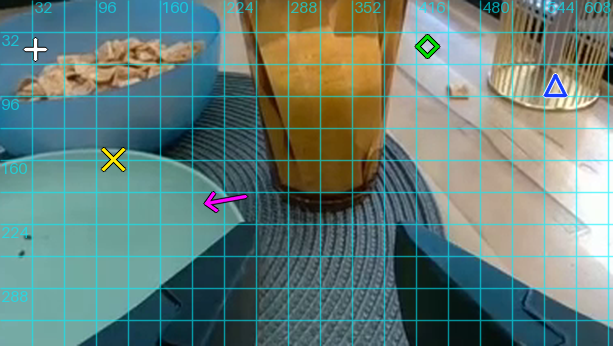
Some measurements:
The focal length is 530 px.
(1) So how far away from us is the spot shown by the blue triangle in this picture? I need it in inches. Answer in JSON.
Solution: {"estimate_in": 14.8}
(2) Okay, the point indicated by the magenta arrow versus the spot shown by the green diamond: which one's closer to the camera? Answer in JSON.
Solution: {"estimate": "point indicated by the magenta arrow"}
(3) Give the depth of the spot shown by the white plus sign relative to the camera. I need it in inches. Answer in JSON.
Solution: {"estimate_in": 16.0}
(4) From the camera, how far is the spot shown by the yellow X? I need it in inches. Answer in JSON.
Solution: {"estimate_in": 11.4}
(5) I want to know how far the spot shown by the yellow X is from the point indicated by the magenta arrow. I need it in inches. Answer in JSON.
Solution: {"estimate_in": 2.7}
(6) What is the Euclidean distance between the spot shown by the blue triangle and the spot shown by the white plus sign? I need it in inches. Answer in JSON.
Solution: {"estimate_in": 15.4}
